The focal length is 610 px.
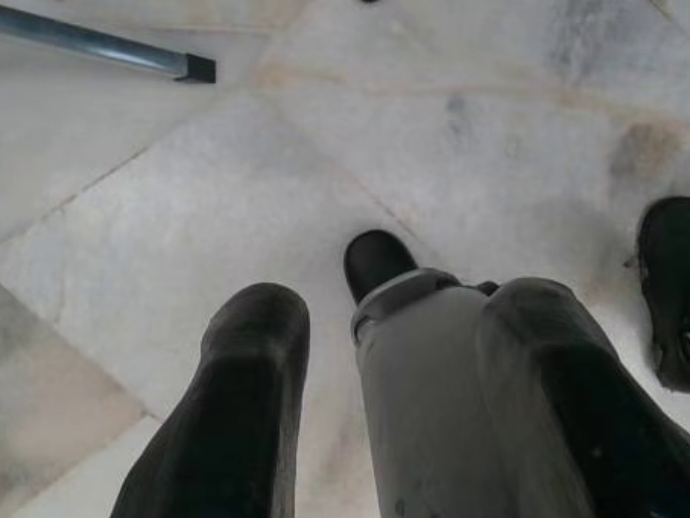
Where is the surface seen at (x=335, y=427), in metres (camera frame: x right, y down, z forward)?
(-0.010, 0.172, 0.616)

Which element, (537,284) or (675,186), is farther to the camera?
(675,186)

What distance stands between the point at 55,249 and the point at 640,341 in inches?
23.18

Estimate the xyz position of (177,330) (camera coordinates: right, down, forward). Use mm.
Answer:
(-167, 72, 608)

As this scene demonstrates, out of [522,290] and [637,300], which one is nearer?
[522,290]

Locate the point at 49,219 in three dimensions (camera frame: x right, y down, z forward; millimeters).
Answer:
(-288, -38, 600)

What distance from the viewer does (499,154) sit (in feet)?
1.959

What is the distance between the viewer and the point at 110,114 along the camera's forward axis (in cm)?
59.2

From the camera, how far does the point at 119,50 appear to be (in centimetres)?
51.7

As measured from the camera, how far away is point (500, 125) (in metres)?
0.595

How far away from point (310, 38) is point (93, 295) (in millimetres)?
326

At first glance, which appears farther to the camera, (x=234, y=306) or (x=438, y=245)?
(x=438, y=245)

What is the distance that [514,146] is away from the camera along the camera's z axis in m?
0.596

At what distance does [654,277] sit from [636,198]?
80 millimetres

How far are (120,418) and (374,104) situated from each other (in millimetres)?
402

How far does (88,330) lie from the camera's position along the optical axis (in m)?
0.608

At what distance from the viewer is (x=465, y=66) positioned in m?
0.590

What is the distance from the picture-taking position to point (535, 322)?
85 mm

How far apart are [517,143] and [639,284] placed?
0.187 metres

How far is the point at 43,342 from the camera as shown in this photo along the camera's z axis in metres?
0.610

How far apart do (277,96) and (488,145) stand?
207mm
